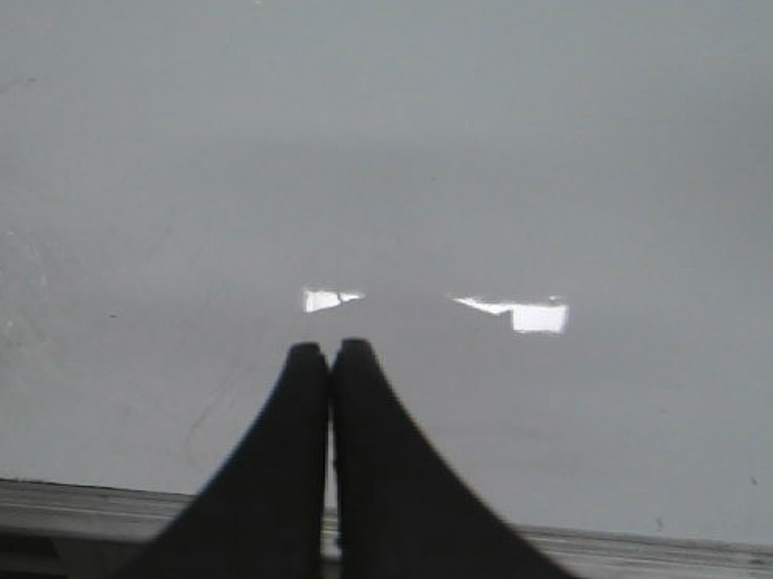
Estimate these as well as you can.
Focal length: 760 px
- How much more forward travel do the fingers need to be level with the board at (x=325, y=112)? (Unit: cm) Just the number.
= 19.9
